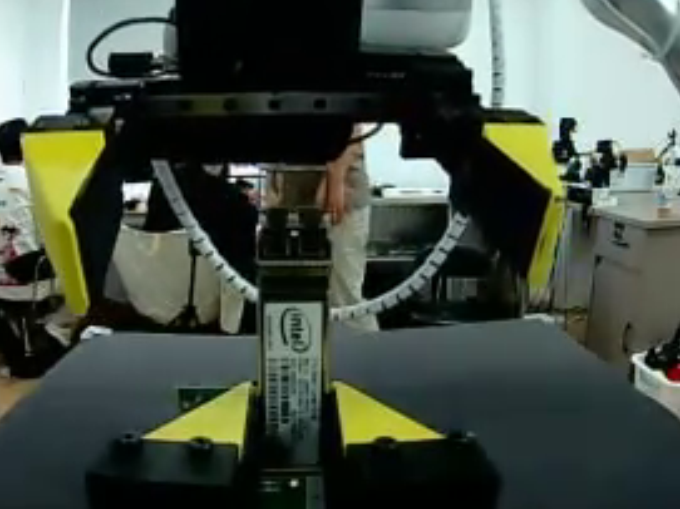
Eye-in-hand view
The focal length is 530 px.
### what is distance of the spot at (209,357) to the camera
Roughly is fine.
About 66 centimetres.

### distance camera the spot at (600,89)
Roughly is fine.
About 297 centimetres.

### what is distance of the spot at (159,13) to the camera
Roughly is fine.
About 284 centimetres.

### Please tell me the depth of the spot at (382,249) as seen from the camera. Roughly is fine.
About 293 centimetres.

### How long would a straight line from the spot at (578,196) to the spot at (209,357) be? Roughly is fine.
About 193 centimetres.

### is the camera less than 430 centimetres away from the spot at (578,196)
Yep.

